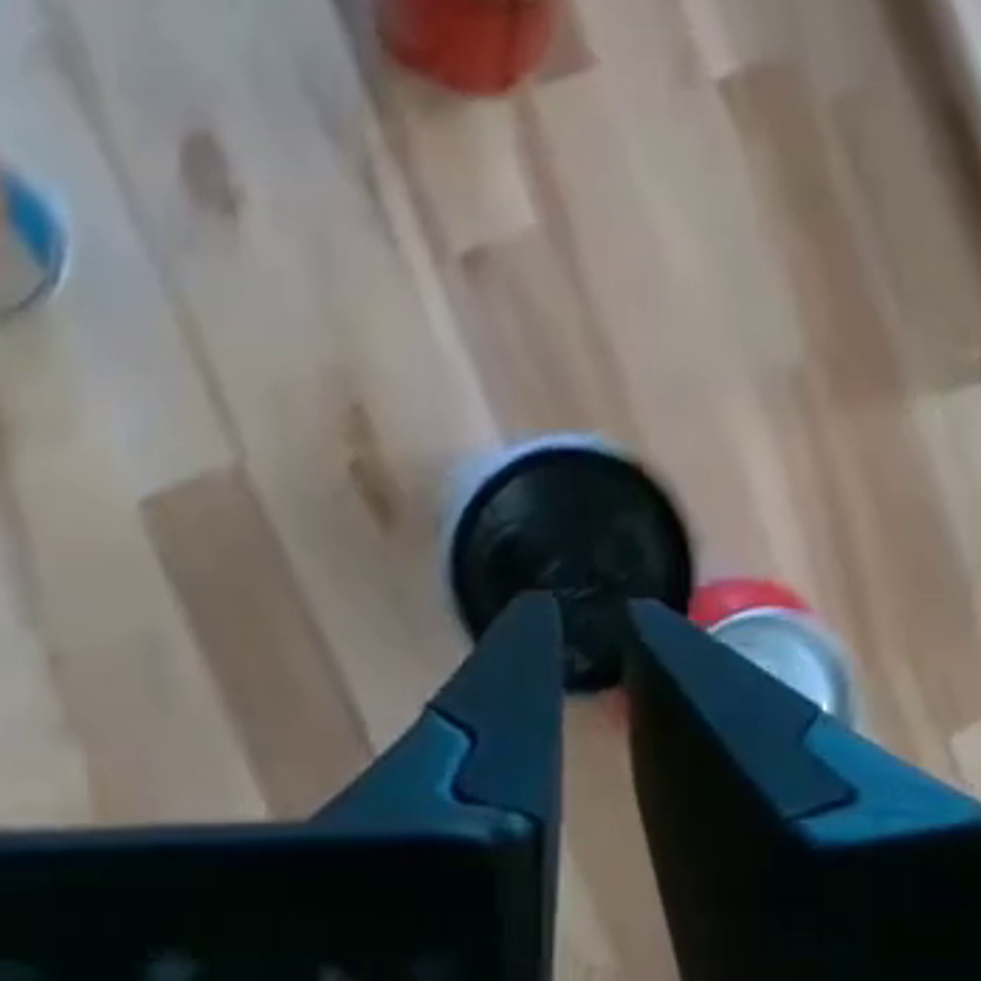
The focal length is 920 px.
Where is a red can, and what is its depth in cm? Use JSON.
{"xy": [466, 18], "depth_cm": 28.9}
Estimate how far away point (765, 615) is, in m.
0.242
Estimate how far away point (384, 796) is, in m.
0.061
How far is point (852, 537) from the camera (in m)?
0.379
